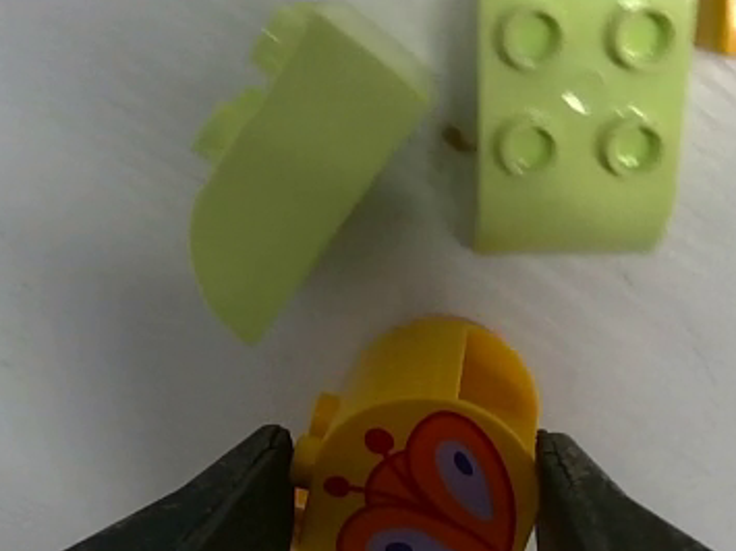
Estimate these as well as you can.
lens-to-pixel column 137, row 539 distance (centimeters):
9.2
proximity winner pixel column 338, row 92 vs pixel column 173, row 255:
pixel column 338, row 92
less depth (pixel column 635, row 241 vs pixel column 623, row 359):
pixel column 635, row 241
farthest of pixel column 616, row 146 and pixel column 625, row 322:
pixel column 625, row 322
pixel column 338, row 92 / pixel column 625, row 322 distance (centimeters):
7.6
